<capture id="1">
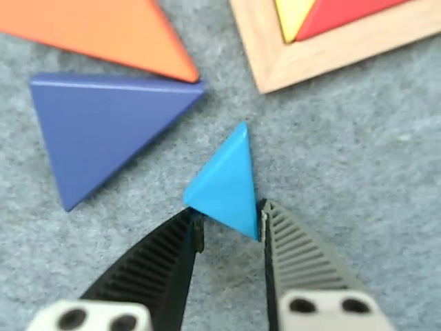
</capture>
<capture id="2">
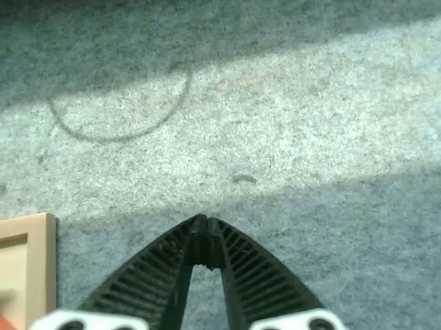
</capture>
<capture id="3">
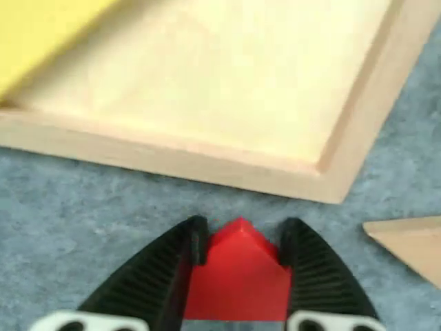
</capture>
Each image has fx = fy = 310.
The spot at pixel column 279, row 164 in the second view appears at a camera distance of seven inches.
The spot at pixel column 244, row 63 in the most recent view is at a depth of three inches.
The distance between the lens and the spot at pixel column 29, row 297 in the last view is five inches.
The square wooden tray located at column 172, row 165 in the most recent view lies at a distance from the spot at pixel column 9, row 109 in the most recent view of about two inches.
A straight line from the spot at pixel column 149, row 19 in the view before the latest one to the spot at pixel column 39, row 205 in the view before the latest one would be five inches long.
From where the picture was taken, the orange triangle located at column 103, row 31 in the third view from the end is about three inches away.
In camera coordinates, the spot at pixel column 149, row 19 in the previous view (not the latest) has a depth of eight inches.
